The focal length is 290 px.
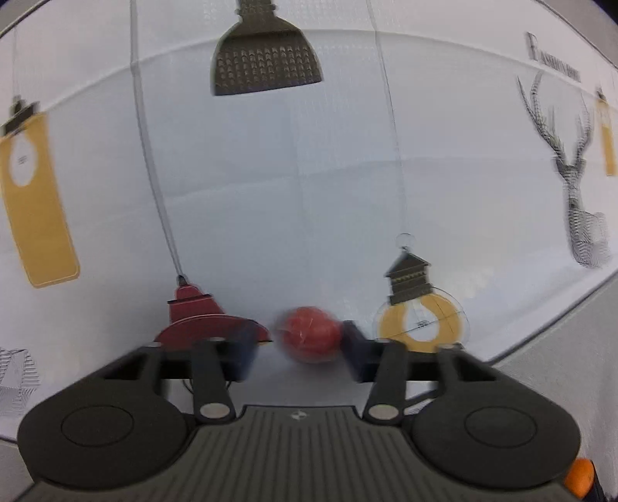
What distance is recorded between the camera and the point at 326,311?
0.16 meters

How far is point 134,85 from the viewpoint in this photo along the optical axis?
0.11 m

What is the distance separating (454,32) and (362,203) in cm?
13.6

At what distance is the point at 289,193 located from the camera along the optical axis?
145mm

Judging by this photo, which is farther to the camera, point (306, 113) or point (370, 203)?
point (370, 203)

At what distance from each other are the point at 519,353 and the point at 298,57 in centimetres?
22.9

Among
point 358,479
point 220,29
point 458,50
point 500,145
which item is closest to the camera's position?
point 358,479

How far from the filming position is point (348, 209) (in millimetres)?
153

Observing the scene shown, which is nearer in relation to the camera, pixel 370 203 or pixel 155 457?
pixel 155 457

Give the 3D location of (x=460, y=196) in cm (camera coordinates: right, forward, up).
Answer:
(10.2, 16.1, 3.9)

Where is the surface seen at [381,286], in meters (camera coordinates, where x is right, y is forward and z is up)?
(0.048, 0.166, -0.017)

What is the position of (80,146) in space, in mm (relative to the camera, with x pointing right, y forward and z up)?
(-121, 114, 61)

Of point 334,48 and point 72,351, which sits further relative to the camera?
point 72,351

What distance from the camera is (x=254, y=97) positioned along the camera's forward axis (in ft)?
0.41

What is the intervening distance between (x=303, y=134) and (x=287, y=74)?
33 millimetres

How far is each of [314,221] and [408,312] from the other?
8.0cm

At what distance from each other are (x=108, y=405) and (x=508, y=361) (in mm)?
213

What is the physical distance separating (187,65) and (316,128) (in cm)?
7.5

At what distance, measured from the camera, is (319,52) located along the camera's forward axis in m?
0.12

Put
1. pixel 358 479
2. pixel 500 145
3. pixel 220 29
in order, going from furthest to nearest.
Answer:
pixel 500 145
pixel 220 29
pixel 358 479

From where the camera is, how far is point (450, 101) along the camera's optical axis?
0.14m

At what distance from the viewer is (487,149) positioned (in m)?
0.15

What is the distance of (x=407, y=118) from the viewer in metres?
0.14
